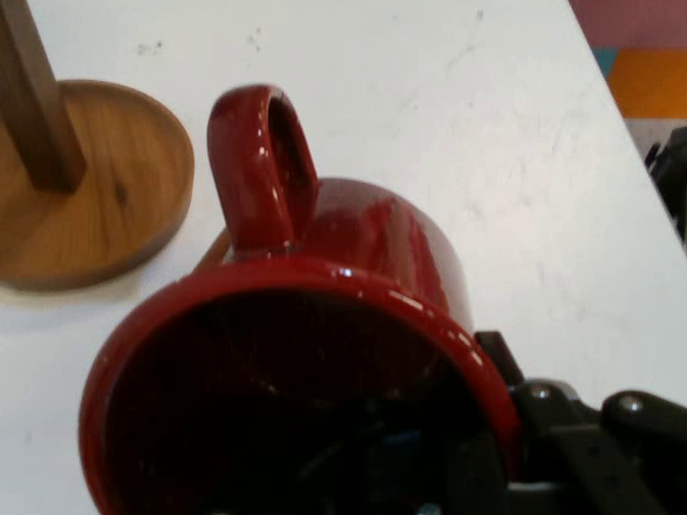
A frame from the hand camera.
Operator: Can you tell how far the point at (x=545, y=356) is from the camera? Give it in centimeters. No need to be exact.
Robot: 35 centimeters
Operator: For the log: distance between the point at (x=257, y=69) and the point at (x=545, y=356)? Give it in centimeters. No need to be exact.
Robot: 27 centimeters
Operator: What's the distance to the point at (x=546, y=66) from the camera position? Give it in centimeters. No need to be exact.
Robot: 49 centimeters
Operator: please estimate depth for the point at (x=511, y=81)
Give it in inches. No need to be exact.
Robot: 19 inches
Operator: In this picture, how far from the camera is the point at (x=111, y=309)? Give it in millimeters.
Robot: 359 millimeters
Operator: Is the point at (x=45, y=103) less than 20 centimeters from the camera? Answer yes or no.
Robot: no
